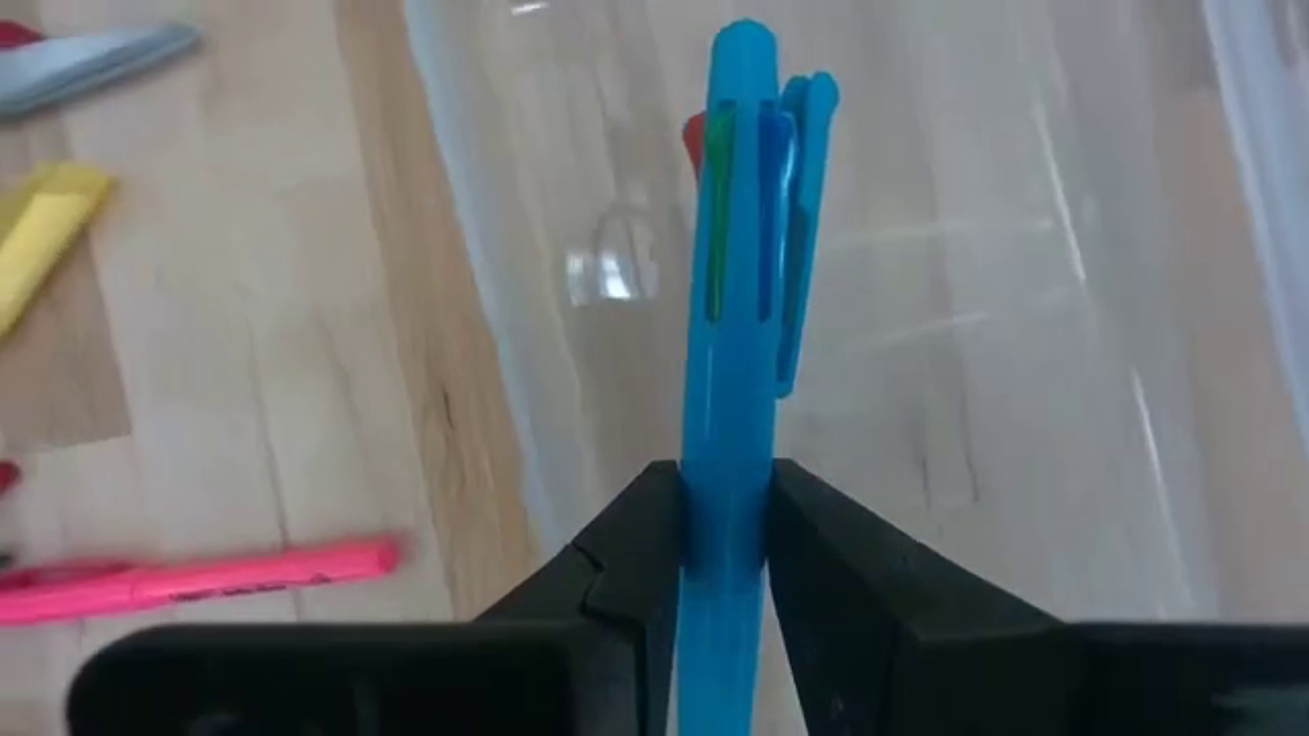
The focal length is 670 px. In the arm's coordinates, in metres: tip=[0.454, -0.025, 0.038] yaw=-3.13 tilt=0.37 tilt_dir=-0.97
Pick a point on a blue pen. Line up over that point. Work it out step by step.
Blue pen: pixel (765, 125)
Where the gripper would land: (721, 488)
Error right in the image ~ 0.008 m
Error up in the image ~ 0.054 m
Image right, in the arm's axes = (cos(yaw), sin(yaw)) = (cos(-3.13), sin(-3.13)) = (-1.000, -0.012)
Image up, in the arm's axes = (-sin(yaw), cos(yaw)) = (0.012, -1.000)
Move = error right * image right + error up * image up = 0.008 * (-1.000, -0.012) + 0.054 * (0.012, -1.000) = (-0.007, -0.054) m
New position = tip + move = (0.454, -0.025) + (-0.007, -0.054) = (0.447, -0.079) m
Length of the move = sqrt((-0.007)**2 + (-0.054)**2) = 0.054 m
Already lined up (within 0.02 m)? 0.054 >= 0.02, so no
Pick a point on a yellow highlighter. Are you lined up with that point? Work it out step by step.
Yellow highlighter: pixel (48, 207)
Where the gripper would land: (721, 488)
Error right in the image ~ -0.183 m
Error up in the image ~ 0.058 m
Image right, in the arm's axes = (cos(yaw), sin(yaw)) = (cos(-3.13), sin(-3.13)) = (-1.000, -0.012)
Image up, in the arm's axes = (-sin(yaw), cos(yaw)) = (0.012, -1.000)
Move = error right * image right + error up * image up = -0.183 * (-1.000, -0.012) + 0.058 * (0.012, -1.000) = (0.184, -0.056) m
New position = tip + move = (0.454, -0.025) + (0.184, -0.056) = (0.638, -0.081) m
Length of the move = sqrt(0.184**2 + (-0.056)**2) = 0.192 m
Lined up (within 0.02 m)? 0.192 >= 0.02, so no
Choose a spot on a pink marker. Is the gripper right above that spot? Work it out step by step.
Pink marker: pixel (78, 589)
Where the gripper would land: (721, 488)
Error right in the image ~ -0.183 m
Error up in the image ~ -0.046 m
Image right, in the arm's axes = (cos(yaw), sin(yaw)) = (cos(-3.13), sin(-3.13)) = (-1.000, -0.012)
Image up, in the arm's axes = (-sin(yaw), cos(yaw)) = (0.012, -1.000)
Move = error right * image right + error up * image up = -0.183 * (-1.000, -0.012) + (-0.046) * (0.012, -1.000) = (0.182, 0.048) m
New position = tip + move = (0.454, -0.025) + (0.182, 0.048) = (0.636, 0.023) m
Length of the move = sqrt(0.182**2 + 0.048**2) = 0.188 m
Lined up (within 0.02 m)? 0.188 >= 0.02, so no
